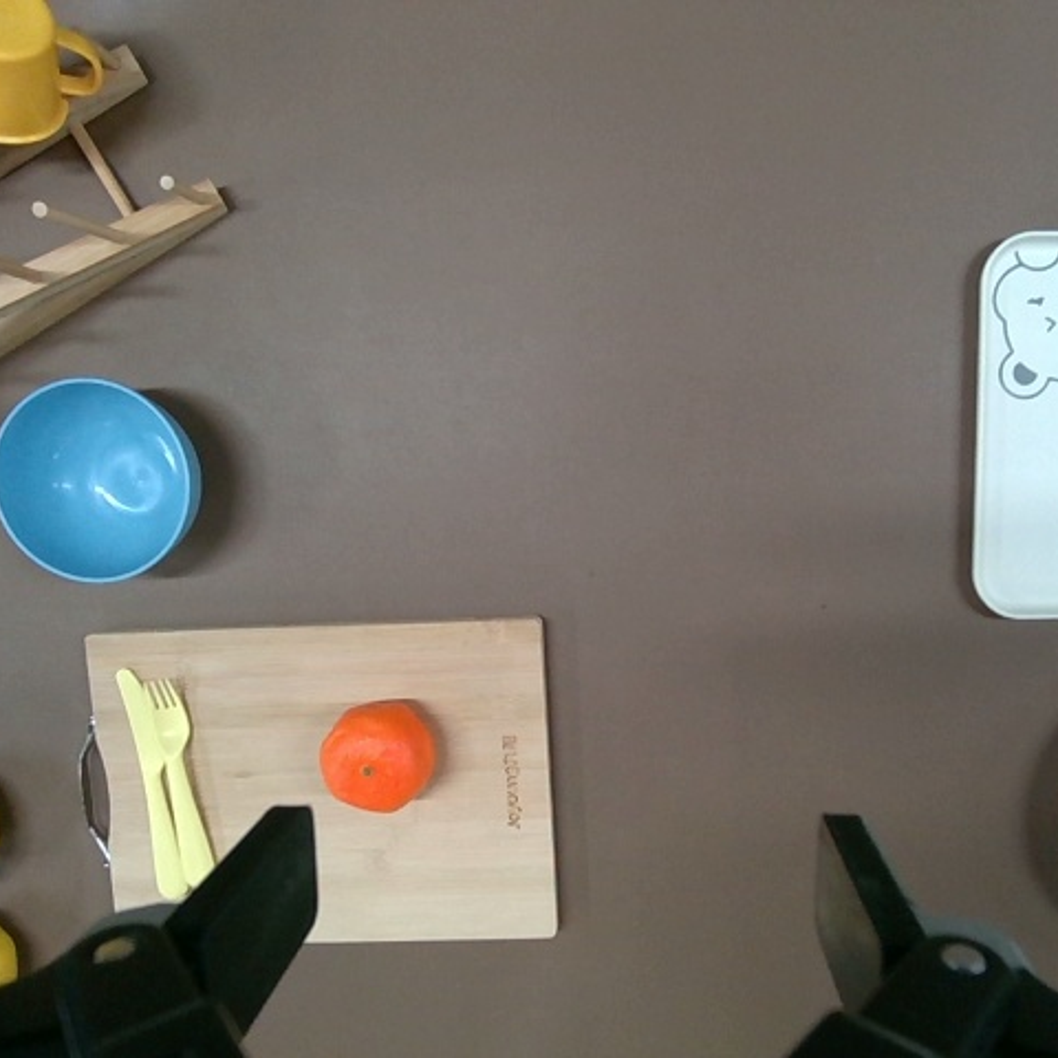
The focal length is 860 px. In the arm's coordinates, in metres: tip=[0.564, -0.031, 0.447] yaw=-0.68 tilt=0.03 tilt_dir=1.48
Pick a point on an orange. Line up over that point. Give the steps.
Orange: pixel (378, 750)
Spot straight below the gripper: (620, 587)
Offset right in the picture ≈ -0.159 m
Offset up in the picture ≈ -0.096 m
Picture right, in the arm's axes = (cos(yaw), sin(yaw)) = (cos(-0.68), sin(-0.68)) = (0.778, -0.629)
Picture up, in the arm's axes = (-sin(yaw), cos(yaw)) = (0.629, 0.778)
Move = offset right * picture right + offset up * picture up = -0.159 * (0.778, -0.629) + (-0.096) * (0.629, 0.778) = (-0.184, 0.025) m
Goal = tip + move = (0.564, -0.031) + (-0.184, 0.025) = (0.380, -0.006) m
Length of the move = sqrt((-0.184)^2 + 0.025^2) = 0.186 m
Lined up before moving (within 0.02 m)? 0.186 >= 0.02, so no
